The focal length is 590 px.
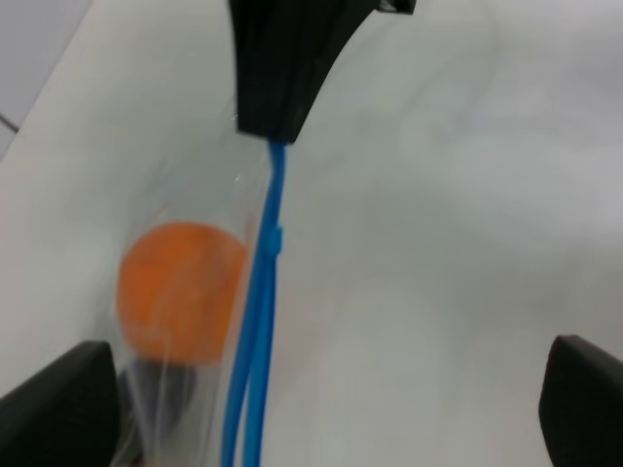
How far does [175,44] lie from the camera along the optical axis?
556 mm

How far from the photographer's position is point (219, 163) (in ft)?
1.524

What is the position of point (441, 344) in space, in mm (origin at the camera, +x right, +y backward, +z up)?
(71, -337, -61)

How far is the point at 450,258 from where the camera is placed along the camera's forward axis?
0.360 metres

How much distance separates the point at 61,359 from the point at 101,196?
1.348ft

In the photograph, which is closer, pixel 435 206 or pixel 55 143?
pixel 435 206

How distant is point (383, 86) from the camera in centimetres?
44.2

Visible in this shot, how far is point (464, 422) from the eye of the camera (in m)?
0.313

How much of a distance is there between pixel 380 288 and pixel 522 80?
0.569ft

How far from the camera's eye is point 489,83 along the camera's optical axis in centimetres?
41.0

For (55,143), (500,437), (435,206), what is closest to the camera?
(500,437)

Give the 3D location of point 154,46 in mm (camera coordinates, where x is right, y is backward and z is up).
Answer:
(-155, -567, 182)

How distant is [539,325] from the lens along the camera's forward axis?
0.324 metres

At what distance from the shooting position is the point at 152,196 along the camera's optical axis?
475 mm

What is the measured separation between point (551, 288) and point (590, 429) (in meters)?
0.241

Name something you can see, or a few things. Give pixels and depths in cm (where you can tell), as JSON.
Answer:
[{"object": "zip strip", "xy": [260, 322], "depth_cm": 38.3}, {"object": "orange", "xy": [180, 292]}]

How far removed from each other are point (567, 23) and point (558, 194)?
135 millimetres
